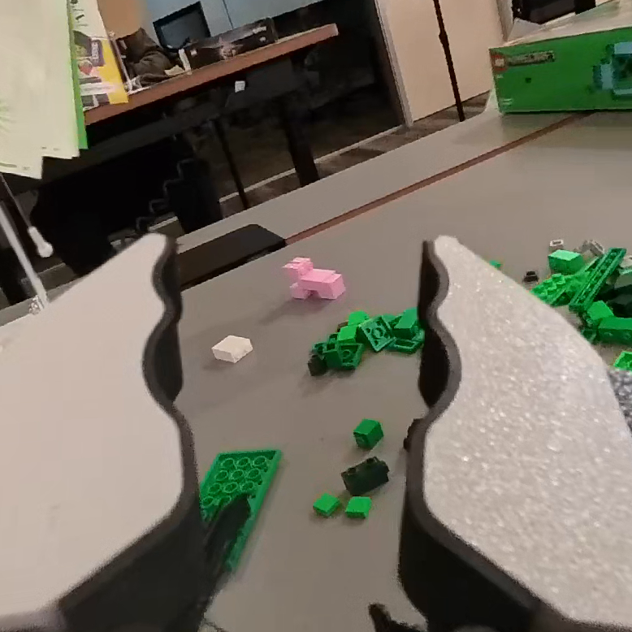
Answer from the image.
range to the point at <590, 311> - 31.5 centimeters
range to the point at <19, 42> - 43.4 centimeters
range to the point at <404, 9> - 419.5 centimeters
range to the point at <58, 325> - 9.9 centimeters
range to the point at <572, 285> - 33.8 centimeters
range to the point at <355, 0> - 411.1 centimeters
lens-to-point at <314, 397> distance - 33.5 centimeters
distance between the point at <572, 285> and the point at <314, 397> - 14.4 centimeters
